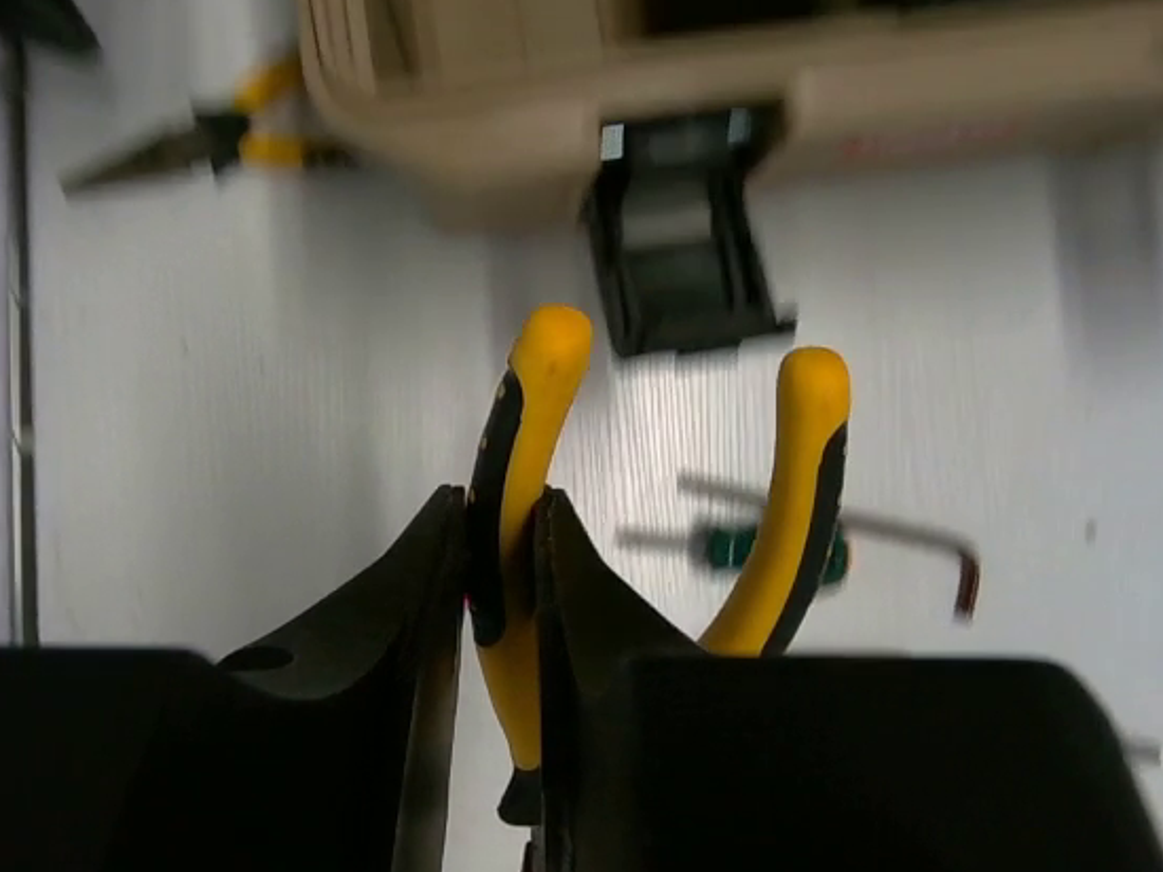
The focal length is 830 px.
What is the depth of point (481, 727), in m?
0.366
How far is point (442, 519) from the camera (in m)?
0.127
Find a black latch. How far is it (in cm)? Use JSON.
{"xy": [673, 246], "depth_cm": 24.7}
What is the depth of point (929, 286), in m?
0.386
